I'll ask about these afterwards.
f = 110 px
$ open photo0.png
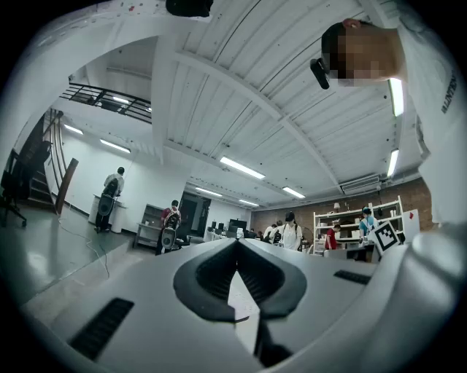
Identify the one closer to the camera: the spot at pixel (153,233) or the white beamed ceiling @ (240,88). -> The white beamed ceiling @ (240,88) sits closer.
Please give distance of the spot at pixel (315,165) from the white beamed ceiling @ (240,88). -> I get 8.3ft.
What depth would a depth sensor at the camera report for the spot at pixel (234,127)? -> Maybe 6.6ft.
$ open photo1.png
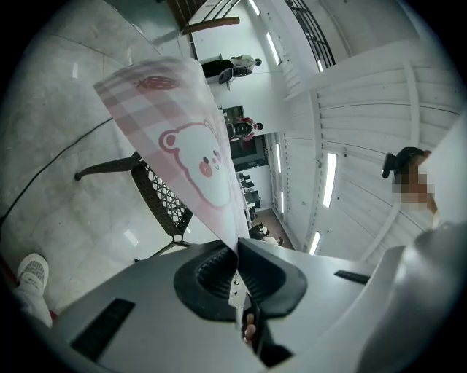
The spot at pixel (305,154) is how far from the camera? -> Approximately 8.5ft.
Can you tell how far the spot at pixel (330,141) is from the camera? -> That's 5.8ft.
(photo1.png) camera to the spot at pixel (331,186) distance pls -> That's 6.7ft.
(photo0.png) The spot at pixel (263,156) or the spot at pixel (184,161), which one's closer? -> The spot at pixel (263,156) is the nearer one.
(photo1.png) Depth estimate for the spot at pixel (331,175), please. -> Roughly 6.5ft.
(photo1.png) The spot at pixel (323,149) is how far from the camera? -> I'd say 6.6ft.
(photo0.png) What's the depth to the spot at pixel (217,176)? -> Roughly 13.3ft.
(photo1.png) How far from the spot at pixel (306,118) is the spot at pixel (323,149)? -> I'd say 2.9ft.
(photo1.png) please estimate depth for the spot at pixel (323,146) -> The depth is 6.5ft.
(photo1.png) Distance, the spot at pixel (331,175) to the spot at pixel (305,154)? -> That's roughly 3.0ft.
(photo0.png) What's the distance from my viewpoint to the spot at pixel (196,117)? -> The spot at pixel (196,117) sits about 6.1ft away.
